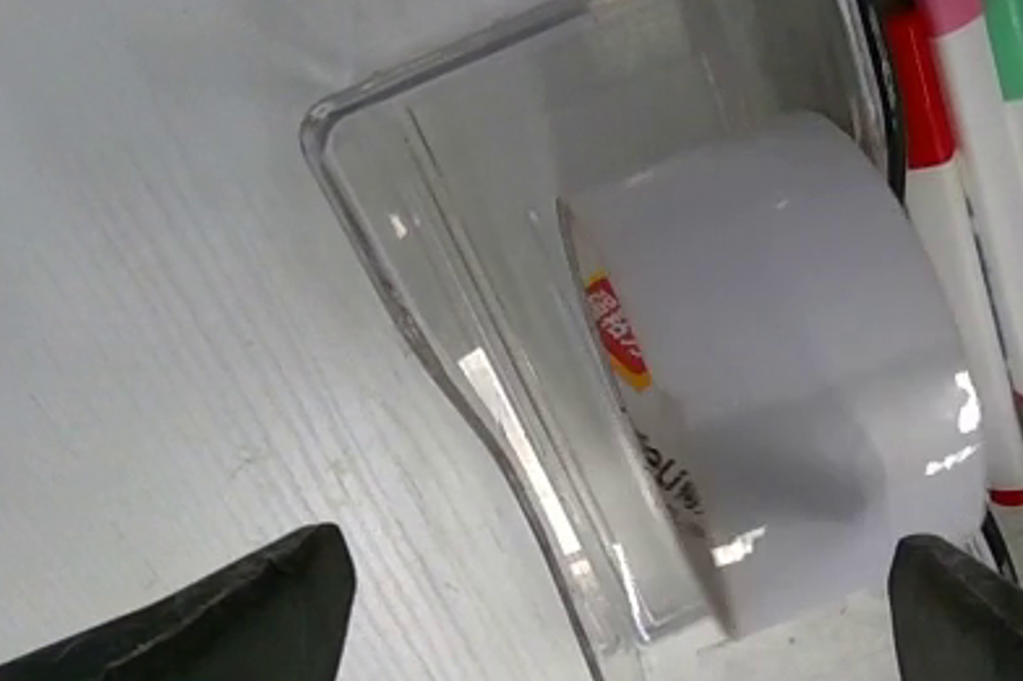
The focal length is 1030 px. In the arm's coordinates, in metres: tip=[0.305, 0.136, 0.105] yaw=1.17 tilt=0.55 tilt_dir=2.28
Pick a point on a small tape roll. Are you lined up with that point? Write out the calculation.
Small tape roll: pixel (773, 324)
Going straight down, the gripper lands at: (528, 365)
Offset right in the image: about 0.020 m
Offset up in the image: about 0.035 m
Image right, in the arm's axes = (cos(yaw), sin(yaw)) = (cos(1.17), sin(1.17)) = (0.390, 0.921)
Image up, in the arm's axes = (-sin(yaw), cos(yaw)) = (-0.921, 0.390)
Move = offset right * image right + offset up * image up = 0.020 * (0.390, 0.921) + 0.035 * (-0.921, 0.390) = (-0.024, 0.032) m
Goal = tip + move = (0.305, 0.136) + (-0.024, 0.032) = (0.281, 0.168) m
Distance to move = sqrt((-0.024)^2 + 0.032^2) = 0.040 m
Lined up (within 0.02 m)? 0.040 >= 0.02, so no
